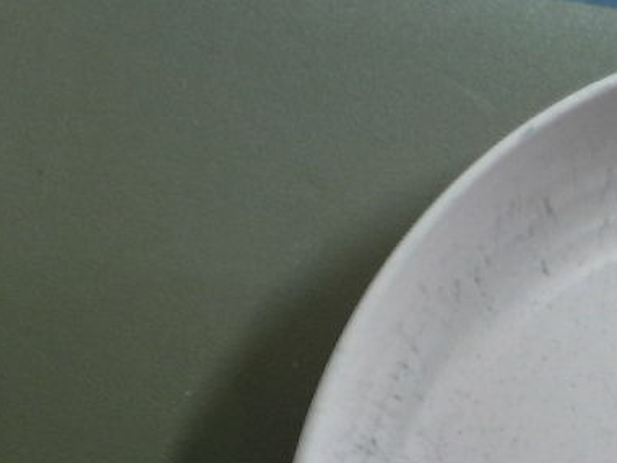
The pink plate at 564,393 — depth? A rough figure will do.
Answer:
18 cm
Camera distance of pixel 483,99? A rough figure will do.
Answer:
19 cm
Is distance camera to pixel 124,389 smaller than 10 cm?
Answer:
No
